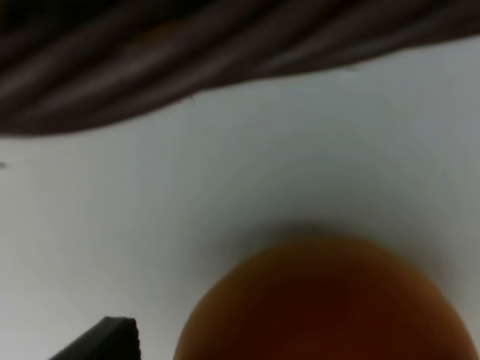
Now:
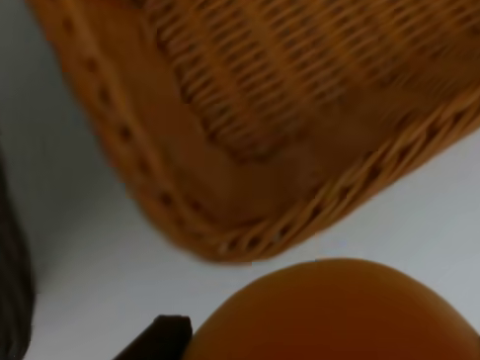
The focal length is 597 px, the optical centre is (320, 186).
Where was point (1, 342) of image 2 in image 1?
out of view
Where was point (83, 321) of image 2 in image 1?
out of view
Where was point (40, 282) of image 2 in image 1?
out of view
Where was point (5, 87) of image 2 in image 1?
out of view
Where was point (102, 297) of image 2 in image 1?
out of view
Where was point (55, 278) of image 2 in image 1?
out of view
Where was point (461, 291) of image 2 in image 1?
out of view
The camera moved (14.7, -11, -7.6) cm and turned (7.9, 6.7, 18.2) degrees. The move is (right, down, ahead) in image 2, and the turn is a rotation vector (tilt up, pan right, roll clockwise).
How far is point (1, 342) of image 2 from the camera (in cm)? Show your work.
In image 1: out of view, so can't triangulate
Depth ≈ 19.9 cm
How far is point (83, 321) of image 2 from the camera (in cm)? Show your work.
In image 1: out of view, so can't triangulate
Depth ≈ 22.0 cm
